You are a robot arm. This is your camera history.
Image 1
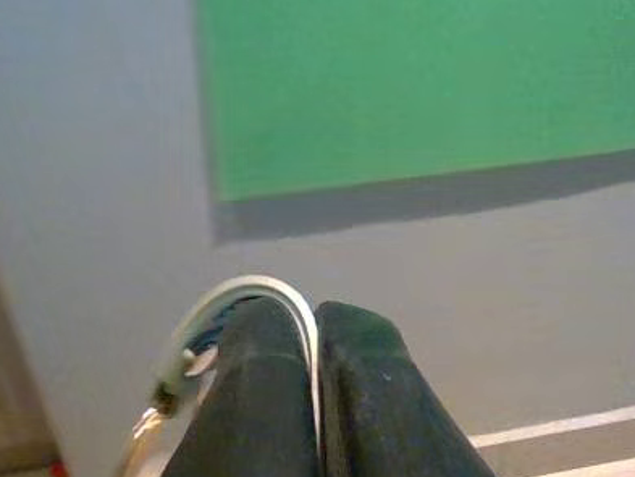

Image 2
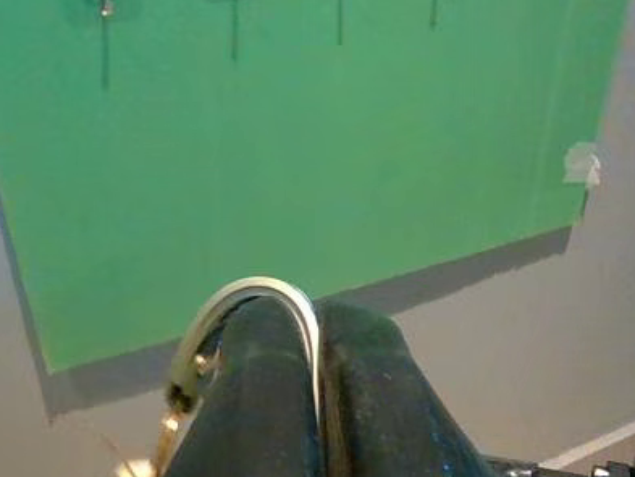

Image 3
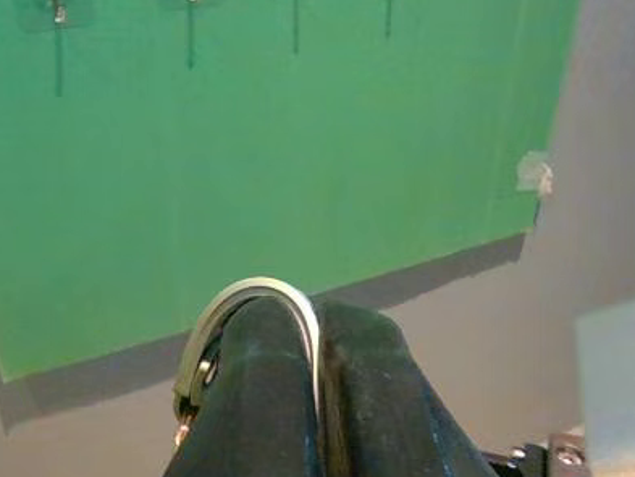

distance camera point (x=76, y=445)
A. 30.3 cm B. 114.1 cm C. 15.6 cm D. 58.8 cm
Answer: D
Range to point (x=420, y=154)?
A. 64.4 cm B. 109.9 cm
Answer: A
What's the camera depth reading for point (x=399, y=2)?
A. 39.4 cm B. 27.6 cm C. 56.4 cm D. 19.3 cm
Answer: C
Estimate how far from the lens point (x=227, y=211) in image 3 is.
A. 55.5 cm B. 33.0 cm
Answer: A
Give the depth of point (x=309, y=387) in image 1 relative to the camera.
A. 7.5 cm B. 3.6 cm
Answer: A
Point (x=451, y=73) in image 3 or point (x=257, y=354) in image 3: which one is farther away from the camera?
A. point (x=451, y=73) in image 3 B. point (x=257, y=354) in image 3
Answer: A
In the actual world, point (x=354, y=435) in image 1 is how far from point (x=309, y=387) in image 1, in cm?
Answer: 1.2 cm
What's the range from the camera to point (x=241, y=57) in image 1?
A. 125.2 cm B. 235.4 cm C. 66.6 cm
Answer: C
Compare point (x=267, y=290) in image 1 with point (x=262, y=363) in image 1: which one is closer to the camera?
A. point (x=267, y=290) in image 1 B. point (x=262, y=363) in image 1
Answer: B
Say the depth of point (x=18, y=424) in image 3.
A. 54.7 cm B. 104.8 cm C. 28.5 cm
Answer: A
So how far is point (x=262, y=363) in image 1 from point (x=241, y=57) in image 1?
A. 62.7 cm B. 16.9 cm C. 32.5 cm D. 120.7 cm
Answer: A
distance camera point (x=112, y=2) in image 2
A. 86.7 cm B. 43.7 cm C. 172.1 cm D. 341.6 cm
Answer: B
